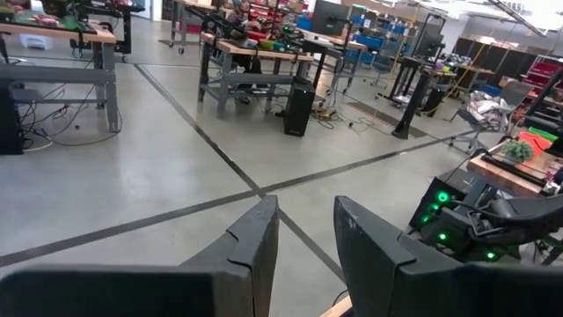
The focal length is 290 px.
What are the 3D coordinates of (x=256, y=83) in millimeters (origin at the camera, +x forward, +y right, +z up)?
(3630, -342, 989)

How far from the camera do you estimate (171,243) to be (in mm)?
1724

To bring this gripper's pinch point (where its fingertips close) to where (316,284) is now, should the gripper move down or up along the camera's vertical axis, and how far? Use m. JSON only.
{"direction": "down", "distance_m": 0.720}

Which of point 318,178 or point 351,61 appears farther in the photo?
point 351,61

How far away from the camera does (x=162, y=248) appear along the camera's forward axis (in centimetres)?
167.8

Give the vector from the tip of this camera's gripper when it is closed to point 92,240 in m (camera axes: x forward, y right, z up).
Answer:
(1.504, -1.101, -0.438)

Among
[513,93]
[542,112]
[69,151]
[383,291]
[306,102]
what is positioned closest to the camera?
[383,291]

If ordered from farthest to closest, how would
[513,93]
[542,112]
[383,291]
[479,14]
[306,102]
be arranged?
[479,14] → [513,93] → [306,102] → [542,112] → [383,291]

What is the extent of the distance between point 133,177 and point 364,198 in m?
2.000

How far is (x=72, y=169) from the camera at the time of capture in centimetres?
211.2

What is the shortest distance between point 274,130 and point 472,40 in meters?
4.755

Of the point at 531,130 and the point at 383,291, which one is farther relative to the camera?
the point at 531,130

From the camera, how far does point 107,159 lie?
7.627 feet

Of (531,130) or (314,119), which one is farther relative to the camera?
(314,119)

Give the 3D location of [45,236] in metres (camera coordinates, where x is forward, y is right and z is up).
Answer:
(1.566, -1.324, -0.420)

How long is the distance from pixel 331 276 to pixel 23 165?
2.279 metres

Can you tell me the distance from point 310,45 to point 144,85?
247.1 centimetres

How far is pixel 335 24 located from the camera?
4.358 m

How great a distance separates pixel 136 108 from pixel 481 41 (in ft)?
20.320

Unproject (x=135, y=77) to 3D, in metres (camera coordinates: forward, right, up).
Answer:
(4.211, -2.208, 1.247)

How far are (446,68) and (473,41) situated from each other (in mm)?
662

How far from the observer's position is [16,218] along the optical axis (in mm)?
1619

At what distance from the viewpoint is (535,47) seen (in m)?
5.063

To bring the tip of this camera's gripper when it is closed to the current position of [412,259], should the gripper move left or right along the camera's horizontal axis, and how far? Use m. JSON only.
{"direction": "right", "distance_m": 0.018}

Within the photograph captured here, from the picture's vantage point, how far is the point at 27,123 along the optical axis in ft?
8.036

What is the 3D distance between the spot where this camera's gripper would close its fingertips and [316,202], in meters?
2.370

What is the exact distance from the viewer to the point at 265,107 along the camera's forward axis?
4193 millimetres
